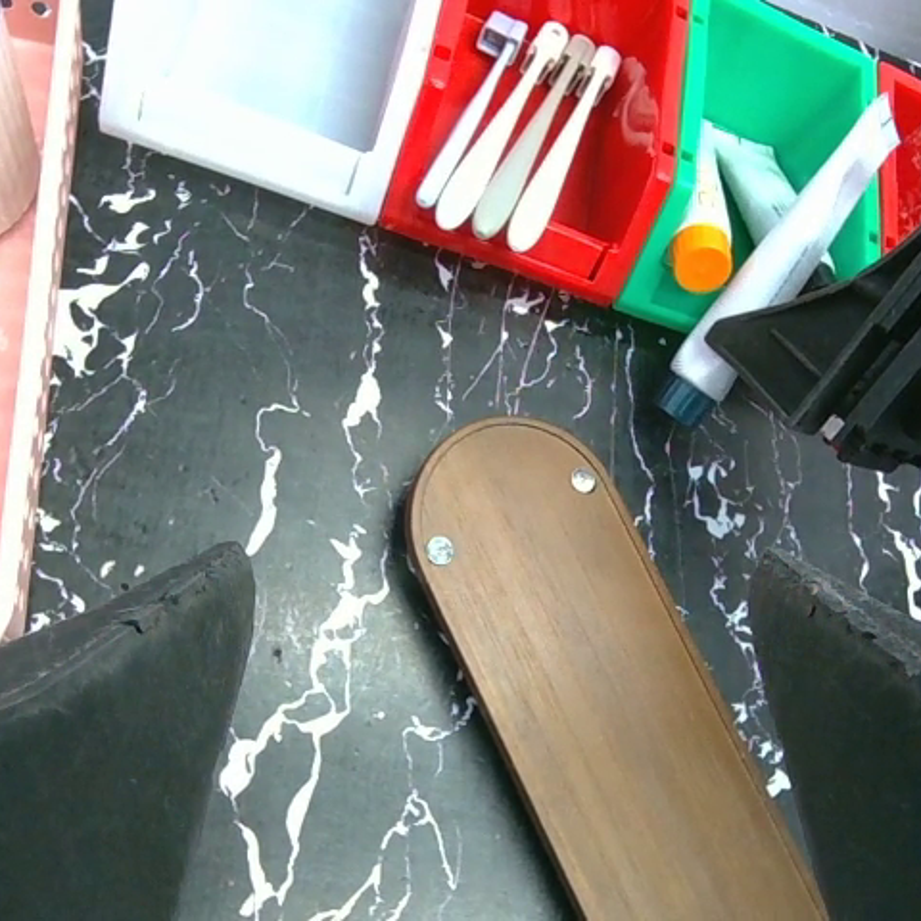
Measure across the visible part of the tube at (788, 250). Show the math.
True size: about 16.9 cm
Endpoints: (671, 415), (889, 111)
Size in the image = sqrt((889 - 671)^2 + (415 - 111)^2) = 374 px
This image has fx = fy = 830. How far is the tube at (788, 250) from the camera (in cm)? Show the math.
Distance = focal length * true size / size in the image = 830 * 16.9 / 374 = 37.5 cm
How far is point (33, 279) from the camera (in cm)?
25.8
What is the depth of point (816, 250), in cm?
38.8
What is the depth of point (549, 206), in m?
0.382
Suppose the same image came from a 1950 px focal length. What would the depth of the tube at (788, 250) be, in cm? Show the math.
Distance = focal length * true size / size in the image = 1950 * 16.9 / 374 = 88.1 cm
